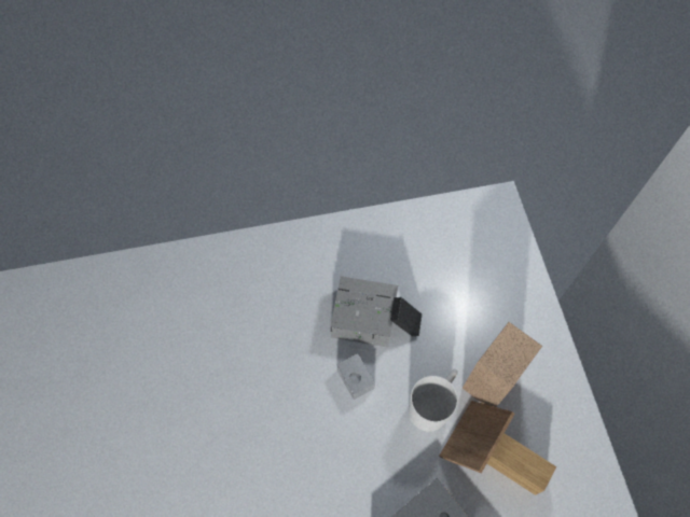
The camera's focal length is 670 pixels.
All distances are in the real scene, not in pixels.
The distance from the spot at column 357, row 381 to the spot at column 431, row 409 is 13.5 cm.
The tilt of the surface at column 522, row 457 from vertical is 90°.
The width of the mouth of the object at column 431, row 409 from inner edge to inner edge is 7.1 cm.
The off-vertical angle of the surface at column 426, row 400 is 90°.
